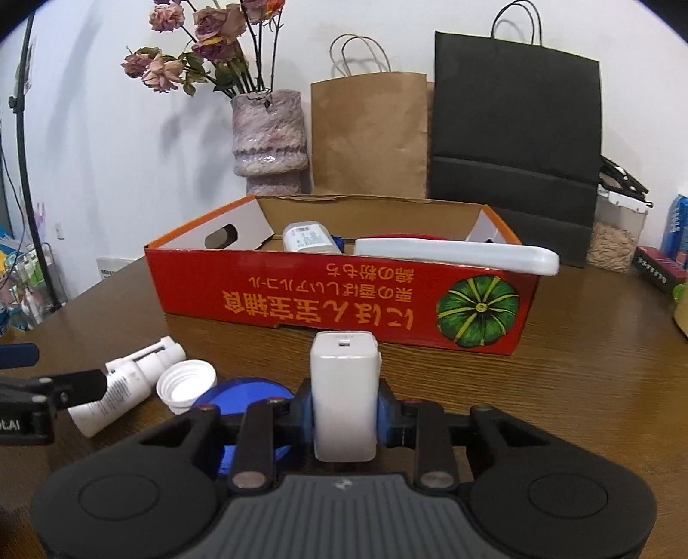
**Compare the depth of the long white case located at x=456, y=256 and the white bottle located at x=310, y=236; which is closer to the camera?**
the long white case

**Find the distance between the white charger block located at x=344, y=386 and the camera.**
approx. 4.4 inches

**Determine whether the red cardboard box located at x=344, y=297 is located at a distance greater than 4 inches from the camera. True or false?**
true

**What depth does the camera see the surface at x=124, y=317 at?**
approx. 11.2 inches

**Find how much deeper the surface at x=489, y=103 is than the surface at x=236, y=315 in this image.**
approx. 2.8 inches

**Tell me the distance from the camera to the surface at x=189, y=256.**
approx. 9.4 inches

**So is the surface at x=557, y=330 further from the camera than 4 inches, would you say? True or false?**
true

